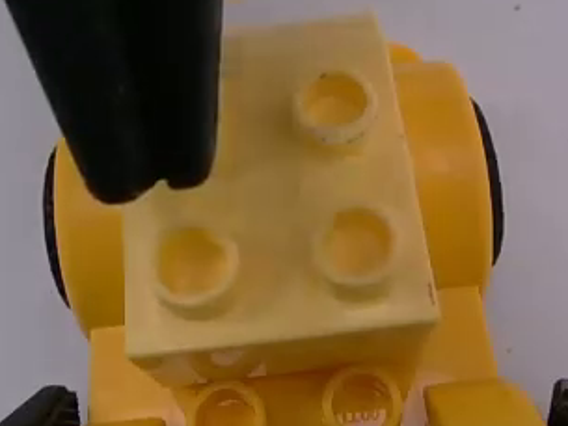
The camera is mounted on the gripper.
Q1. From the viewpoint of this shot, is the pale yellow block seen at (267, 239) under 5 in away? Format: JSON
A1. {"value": true}

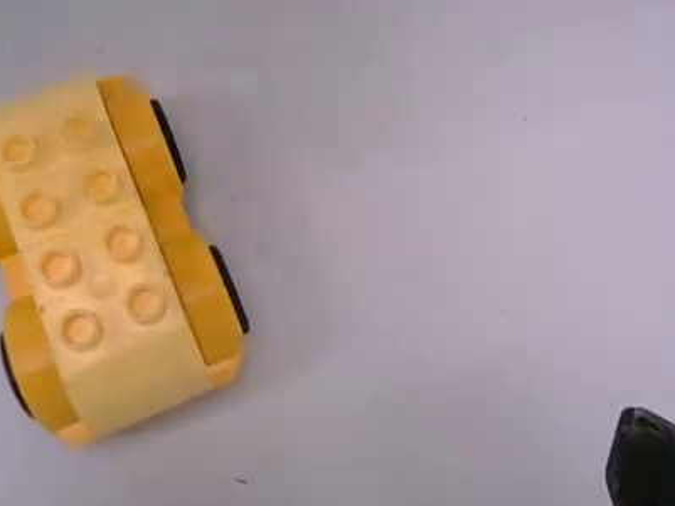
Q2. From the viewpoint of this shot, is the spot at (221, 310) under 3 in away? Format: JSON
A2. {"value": false}

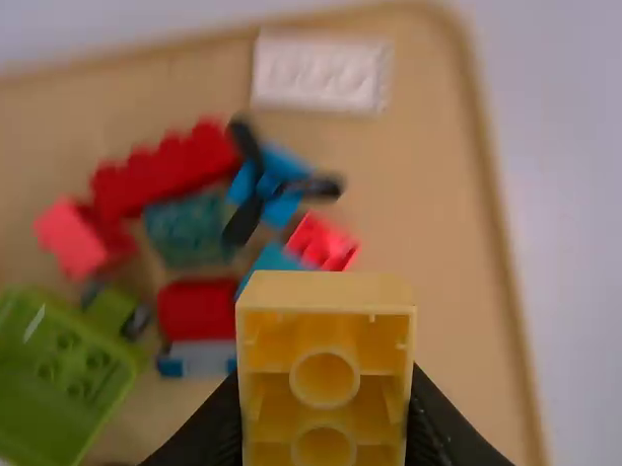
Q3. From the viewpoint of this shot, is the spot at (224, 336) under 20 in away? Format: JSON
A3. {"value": true}

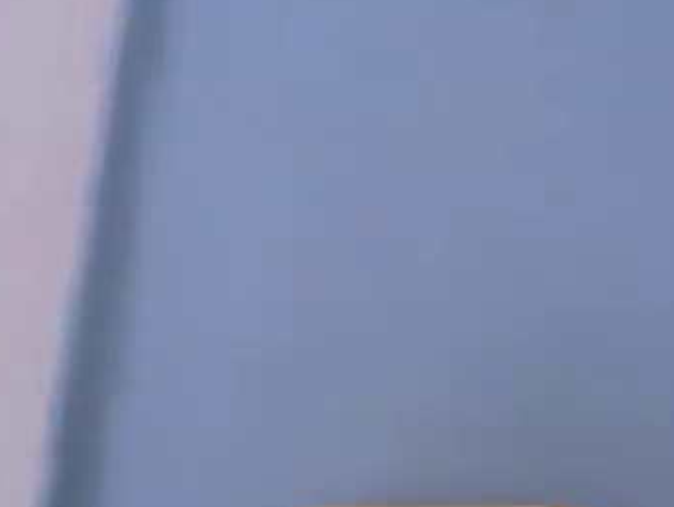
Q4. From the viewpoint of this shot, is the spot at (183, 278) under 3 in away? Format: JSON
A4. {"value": false}

